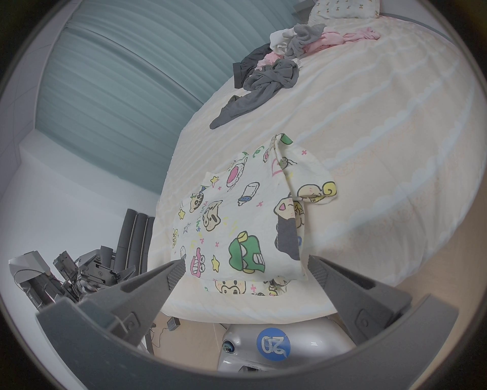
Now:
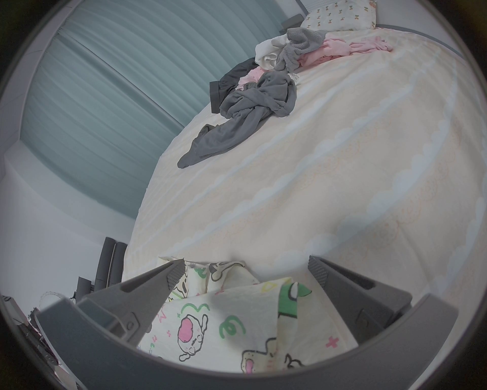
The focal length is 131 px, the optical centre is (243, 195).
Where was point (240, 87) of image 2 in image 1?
[259, 68]
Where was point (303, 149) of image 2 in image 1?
[298, 102]
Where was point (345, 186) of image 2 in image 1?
[315, 113]
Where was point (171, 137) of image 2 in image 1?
[192, 112]
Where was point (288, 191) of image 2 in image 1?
[289, 120]
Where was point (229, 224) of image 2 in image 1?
[257, 142]
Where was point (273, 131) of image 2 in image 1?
[282, 96]
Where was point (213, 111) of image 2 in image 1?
[236, 86]
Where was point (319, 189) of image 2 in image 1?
[303, 116]
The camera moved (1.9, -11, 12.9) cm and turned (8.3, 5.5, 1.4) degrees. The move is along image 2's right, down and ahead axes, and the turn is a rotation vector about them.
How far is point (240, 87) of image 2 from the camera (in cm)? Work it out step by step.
Match in image 1: (259, 68)
Lens distortion: too large to triangulate
Estimated depth ≈ 34.5 cm
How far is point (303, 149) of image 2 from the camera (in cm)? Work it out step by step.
Match in image 1: (298, 102)
Lens distortion: too large to triangulate
Estimated depth ≈ 13.9 cm
